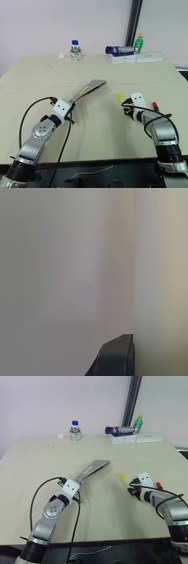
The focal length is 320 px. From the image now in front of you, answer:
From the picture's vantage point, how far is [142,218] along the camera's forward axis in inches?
3.87

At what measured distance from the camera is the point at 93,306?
0.12m

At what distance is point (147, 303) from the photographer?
8.7cm

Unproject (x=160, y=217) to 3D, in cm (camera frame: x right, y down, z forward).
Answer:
(2.0, -1.9, 9.6)

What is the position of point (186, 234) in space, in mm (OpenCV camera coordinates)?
(27, -14, 93)

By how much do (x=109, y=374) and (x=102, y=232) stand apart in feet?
0.24

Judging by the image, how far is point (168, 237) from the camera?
9.3 cm

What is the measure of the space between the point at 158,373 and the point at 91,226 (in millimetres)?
71

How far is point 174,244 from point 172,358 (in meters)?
0.03

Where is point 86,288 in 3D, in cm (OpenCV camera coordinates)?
(-0.2, 0.2, 12.1)

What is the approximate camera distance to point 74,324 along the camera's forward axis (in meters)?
0.11

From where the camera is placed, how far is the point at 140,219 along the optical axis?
0.10 metres

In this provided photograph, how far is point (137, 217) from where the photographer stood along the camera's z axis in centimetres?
10.1

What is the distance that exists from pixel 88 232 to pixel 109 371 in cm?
7.4

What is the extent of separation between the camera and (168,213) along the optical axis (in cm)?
9.6

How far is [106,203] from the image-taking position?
136 millimetres
